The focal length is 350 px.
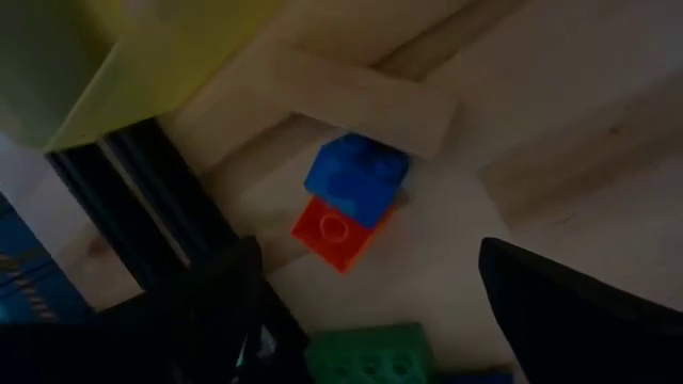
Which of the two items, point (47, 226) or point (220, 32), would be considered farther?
point (47, 226)

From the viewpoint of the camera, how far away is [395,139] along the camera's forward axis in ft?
0.443

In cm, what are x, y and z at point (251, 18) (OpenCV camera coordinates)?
(-3.7, -7.0, 13.7)

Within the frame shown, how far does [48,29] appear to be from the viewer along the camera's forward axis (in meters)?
0.166

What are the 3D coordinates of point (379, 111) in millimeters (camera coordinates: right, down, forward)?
(14, -33, 134)

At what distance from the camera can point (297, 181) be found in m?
0.175

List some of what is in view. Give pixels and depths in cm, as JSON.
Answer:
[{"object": "long tan block", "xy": [363, 96], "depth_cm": 13.5}, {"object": "blue brick", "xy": [358, 175], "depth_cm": 12.8}, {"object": "red brick", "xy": [336, 235], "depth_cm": 14.7}]

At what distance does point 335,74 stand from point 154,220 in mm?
148

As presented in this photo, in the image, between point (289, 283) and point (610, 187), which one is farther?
point (289, 283)

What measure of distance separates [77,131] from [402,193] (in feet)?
0.451

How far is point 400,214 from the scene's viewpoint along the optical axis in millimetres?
161

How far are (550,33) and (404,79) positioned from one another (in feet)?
0.172

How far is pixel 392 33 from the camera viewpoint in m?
0.136

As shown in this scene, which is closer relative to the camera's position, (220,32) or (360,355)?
(220,32)

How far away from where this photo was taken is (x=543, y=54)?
12.1 cm

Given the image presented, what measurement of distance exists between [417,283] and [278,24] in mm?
136

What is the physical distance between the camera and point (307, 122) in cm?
16.2

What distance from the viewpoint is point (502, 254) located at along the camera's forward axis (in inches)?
3.69
